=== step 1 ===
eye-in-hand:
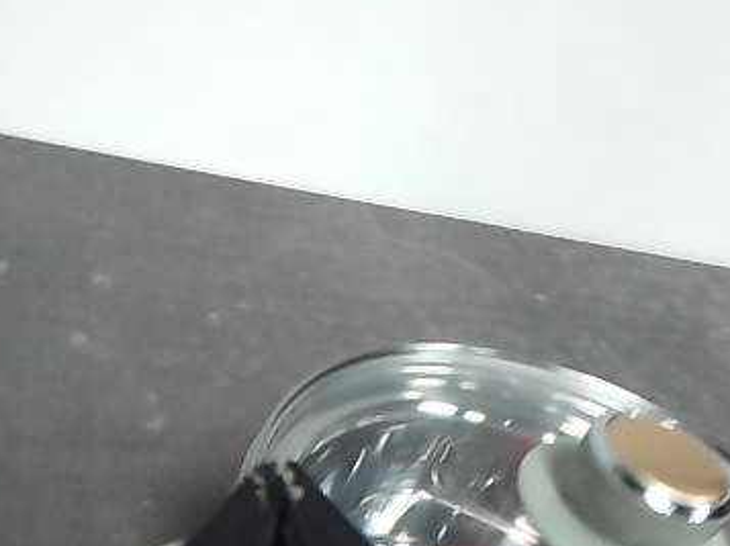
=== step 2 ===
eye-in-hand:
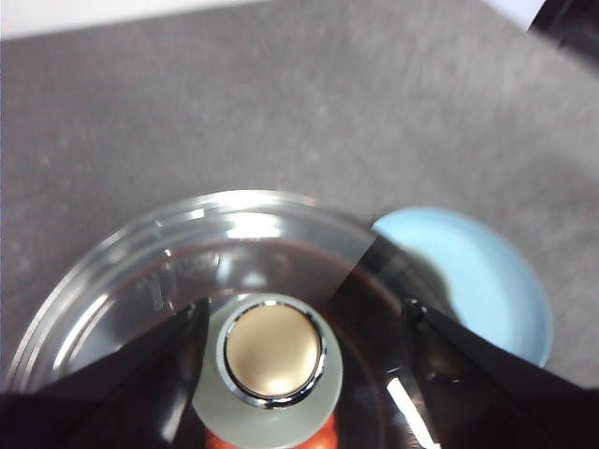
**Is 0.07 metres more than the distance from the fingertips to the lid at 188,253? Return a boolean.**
False

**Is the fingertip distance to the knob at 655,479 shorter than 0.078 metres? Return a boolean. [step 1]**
False

